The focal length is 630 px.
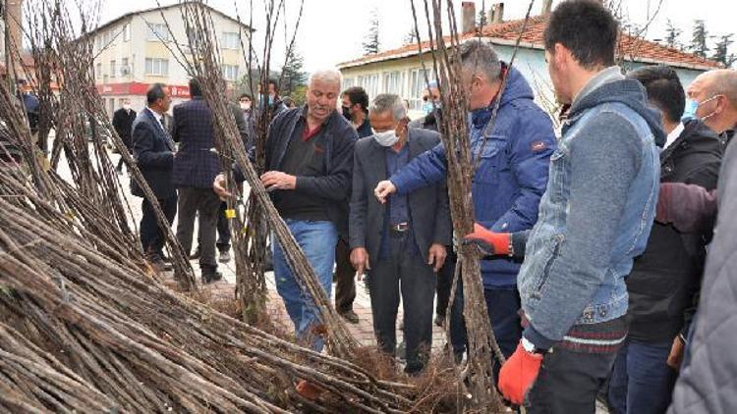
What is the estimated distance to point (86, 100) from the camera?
3645 millimetres

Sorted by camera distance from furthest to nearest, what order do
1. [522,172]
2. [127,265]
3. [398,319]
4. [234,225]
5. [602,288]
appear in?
[398,319] → [234,225] → [522,172] → [127,265] → [602,288]

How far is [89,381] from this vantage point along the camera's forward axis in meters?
1.58

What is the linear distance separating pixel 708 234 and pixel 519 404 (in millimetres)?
962

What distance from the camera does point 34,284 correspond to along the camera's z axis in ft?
4.97

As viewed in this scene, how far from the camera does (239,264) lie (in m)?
3.23

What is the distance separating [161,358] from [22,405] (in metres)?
0.34

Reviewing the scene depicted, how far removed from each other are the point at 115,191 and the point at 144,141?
245cm

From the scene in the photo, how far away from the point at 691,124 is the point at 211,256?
418cm

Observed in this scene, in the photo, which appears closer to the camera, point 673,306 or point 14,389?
point 14,389

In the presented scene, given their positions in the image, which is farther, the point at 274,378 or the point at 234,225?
the point at 234,225

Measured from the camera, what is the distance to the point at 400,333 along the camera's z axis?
4801mm

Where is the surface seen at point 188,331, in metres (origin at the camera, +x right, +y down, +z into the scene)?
(-0.54, 0.37, 1.89)

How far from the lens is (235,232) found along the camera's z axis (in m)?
3.24

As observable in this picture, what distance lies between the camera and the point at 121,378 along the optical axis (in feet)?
5.24

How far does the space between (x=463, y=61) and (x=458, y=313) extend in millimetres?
1512

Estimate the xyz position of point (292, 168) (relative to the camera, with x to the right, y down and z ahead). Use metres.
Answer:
(-0.43, -0.22, 3.58)

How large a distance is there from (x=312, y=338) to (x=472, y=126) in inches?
46.9

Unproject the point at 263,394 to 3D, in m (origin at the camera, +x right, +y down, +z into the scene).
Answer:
(-0.33, 0.60, 2.02)

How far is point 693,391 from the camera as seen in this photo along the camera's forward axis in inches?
32.4

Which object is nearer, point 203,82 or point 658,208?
point 658,208

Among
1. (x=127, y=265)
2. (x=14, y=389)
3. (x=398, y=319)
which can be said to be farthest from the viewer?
(x=398, y=319)

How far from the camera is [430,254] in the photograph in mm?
3471
